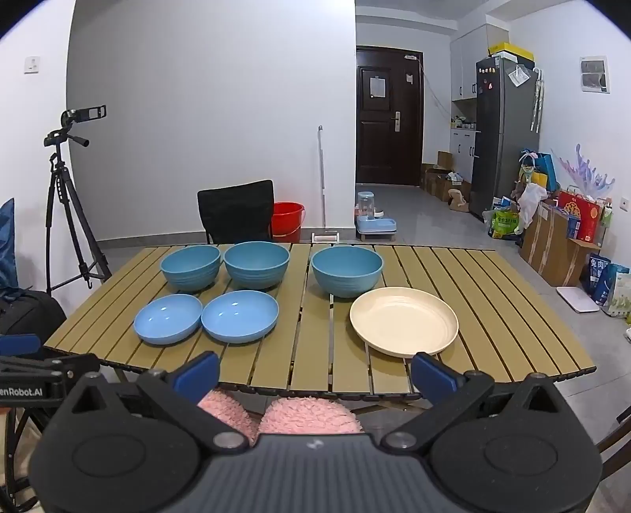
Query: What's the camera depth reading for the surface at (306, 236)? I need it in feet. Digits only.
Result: 7.1
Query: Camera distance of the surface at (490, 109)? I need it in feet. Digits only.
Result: 7.1
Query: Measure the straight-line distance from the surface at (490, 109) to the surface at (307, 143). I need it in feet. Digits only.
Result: 6.5
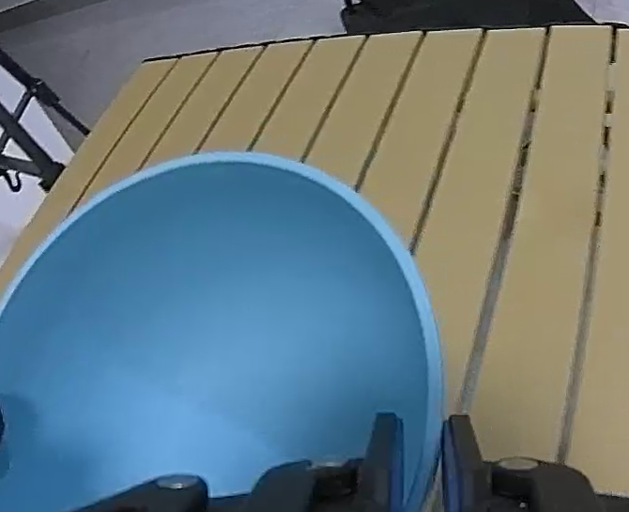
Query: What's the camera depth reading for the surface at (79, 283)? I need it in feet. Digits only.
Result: 0.7
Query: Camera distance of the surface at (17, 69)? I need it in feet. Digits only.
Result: 3.2
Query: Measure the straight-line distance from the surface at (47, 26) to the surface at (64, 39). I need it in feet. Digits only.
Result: 0.9
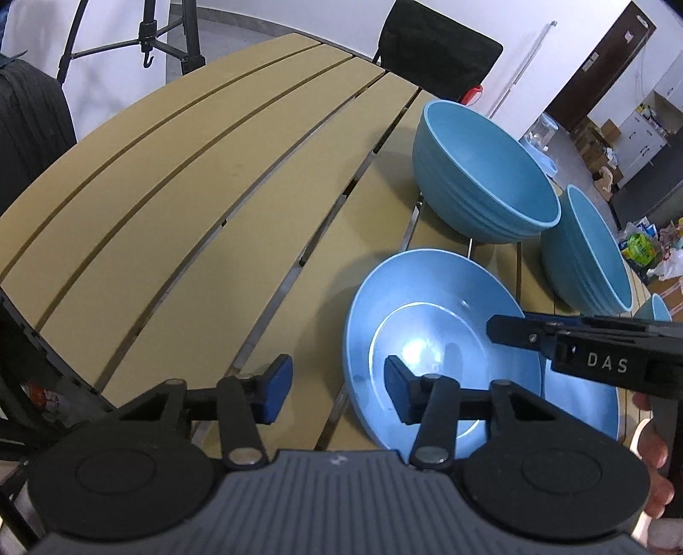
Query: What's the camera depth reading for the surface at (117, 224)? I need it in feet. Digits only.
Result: 0.6
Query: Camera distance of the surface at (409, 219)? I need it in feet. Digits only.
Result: 0.8
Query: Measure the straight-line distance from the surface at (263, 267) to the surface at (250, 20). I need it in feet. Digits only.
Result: 6.8
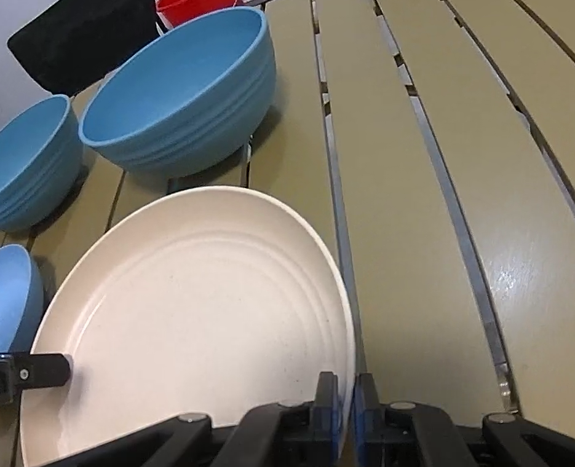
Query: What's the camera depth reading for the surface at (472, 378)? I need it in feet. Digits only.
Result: 0.5
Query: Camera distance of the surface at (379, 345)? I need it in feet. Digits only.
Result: 0.6
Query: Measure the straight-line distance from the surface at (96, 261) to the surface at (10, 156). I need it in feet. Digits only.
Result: 0.9
